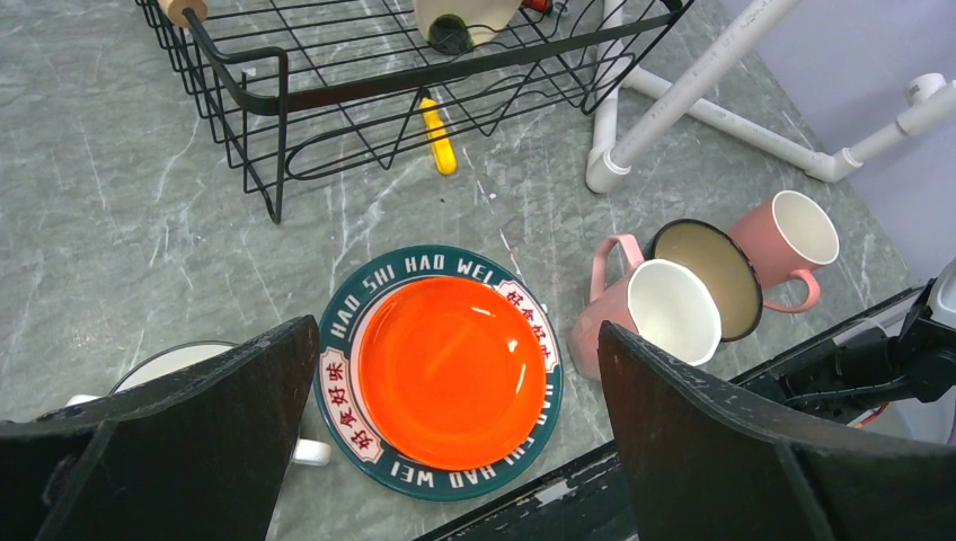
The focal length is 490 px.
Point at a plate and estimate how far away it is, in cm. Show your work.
Position in the image: (413, 264)
Opposite edges: (428, 500), (450, 247)
Size in the image = sqrt((450 - 428)^2 + (500 - 247)^2) = 254 px
True size ≈ 19.9 cm
Distance = focal length * true size / size in the image = 490 * 19.9 / 254 = 38.4 cm
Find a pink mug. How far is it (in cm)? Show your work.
Position in the image: (785, 236)
Opposite edges: (766, 202), (818, 301)
Size in the image = sqrt((818 - 766)^2 + (301 - 202)^2) = 112 px
True size ≈ 10.5 cm
Distance = focal length * true size / size in the image = 490 * 10.5 / 112 = 45.9 cm
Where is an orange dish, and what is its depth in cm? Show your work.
Position in the image: (449, 352)
Opposite edges: (420, 280), (482, 465)
Size in the image = sqrt((482 - 420)^2 + (465 - 280)^2) = 195 px
True size ≈ 15.1 cm
Distance = focal length * true size / size in the image = 490 * 15.1 / 195 = 37.9 cm
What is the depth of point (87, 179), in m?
0.369
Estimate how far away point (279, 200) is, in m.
0.362
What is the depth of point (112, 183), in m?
0.374
